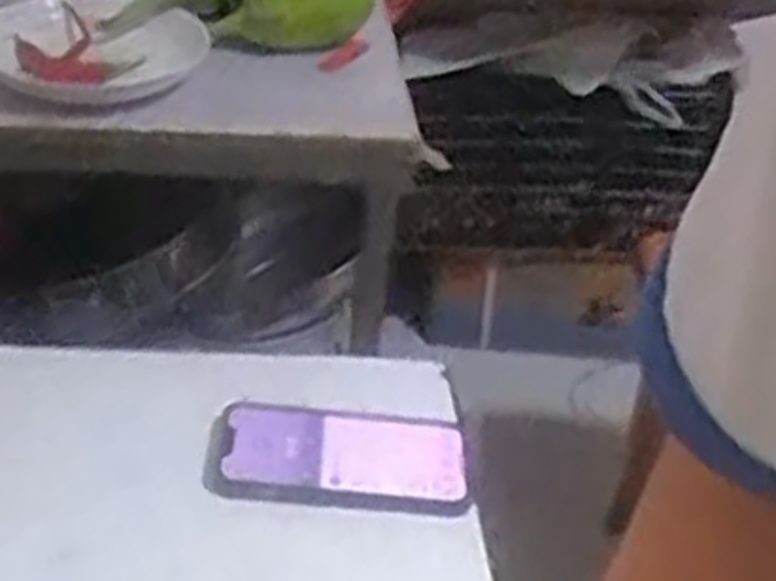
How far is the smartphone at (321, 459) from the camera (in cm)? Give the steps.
Edge pixels: (209, 450), (469, 472)
Real size across the view: about 15.3 cm
Size in pixels = sqrt((469 - 209)^2 + (472 - 450)^2) = 261 px
Focal length: about 1350 px
Distance from the camera = focal length * real size / size in pixels = 1350 * 15.3 / 261 = 79.1 cm
